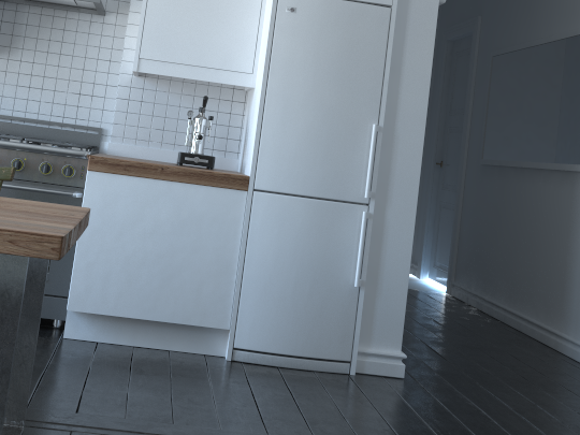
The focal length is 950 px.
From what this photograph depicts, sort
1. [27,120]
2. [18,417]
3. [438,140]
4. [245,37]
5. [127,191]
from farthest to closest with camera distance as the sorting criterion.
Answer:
[438,140] → [27,120] → [245,37] → [127,191] → [18,417]

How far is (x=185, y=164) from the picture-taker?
207 inches

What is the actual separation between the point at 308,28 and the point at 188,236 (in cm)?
117

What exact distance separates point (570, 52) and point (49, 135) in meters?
3.55

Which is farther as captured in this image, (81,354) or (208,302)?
(208,302)

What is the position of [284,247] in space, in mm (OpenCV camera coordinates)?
(-31, 139, 4674)

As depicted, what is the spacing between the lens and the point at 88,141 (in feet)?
17.5

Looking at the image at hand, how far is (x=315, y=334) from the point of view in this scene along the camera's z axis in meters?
4.73

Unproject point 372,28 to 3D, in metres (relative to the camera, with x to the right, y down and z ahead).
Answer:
(0.41, -0.93, 4.66)

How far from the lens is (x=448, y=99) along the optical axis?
936 centimetres

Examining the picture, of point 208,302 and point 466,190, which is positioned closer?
point 208,302

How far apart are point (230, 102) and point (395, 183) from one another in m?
1.09

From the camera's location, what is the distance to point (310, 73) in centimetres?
463

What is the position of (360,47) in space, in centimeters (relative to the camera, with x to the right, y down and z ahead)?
(35, -84, 465)

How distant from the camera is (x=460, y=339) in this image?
20.6ft

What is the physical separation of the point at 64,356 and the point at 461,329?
3.23 meters

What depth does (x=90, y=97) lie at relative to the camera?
17.5ft

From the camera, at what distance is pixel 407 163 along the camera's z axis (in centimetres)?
482

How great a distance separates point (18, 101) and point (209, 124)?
3.78 feet

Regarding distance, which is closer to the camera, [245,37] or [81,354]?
[81,354]

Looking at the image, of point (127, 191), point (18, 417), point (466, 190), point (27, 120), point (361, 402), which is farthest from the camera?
point (466, 190)

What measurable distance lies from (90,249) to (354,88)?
1.50m

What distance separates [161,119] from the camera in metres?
5.25
